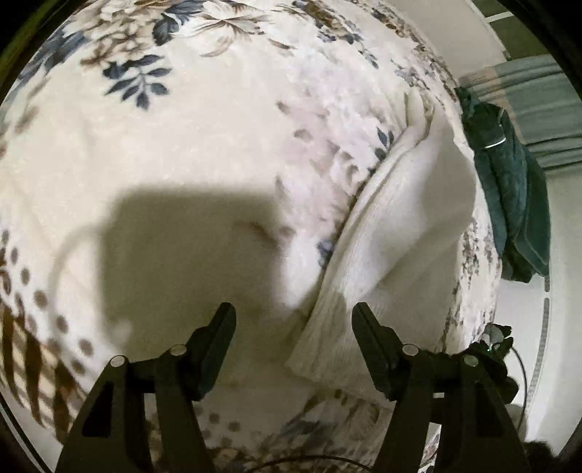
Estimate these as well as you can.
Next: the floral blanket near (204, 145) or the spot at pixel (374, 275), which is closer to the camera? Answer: floral blanket near (204, 145)
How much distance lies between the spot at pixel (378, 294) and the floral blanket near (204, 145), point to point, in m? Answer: 0.174
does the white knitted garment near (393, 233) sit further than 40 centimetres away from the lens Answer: no
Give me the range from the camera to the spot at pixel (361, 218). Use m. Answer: 0.170
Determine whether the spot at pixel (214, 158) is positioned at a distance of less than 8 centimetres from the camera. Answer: no
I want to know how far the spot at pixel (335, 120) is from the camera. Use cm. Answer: 17.9
